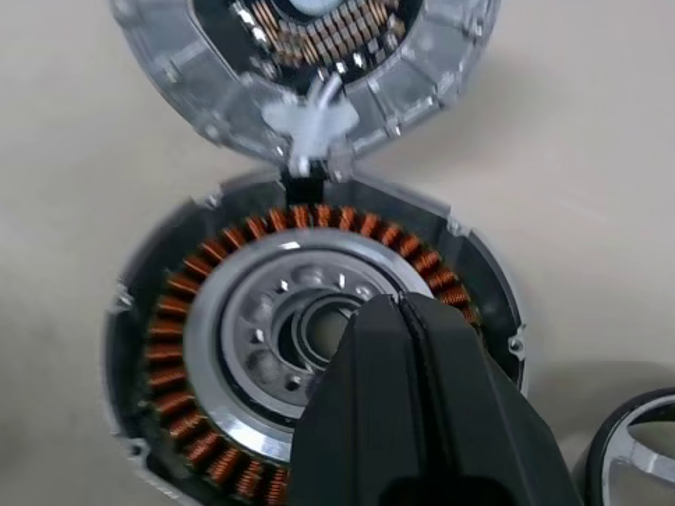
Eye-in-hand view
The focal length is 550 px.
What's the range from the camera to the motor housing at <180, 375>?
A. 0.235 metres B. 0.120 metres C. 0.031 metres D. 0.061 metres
B.
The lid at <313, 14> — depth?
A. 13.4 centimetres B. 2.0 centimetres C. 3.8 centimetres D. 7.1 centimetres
A.
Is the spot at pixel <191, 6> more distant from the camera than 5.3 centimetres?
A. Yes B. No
A.
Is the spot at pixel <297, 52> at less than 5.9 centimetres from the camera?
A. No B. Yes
A.
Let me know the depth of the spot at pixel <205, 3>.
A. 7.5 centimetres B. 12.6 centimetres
B.
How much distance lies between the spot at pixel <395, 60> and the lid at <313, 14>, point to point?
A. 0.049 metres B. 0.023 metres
B.
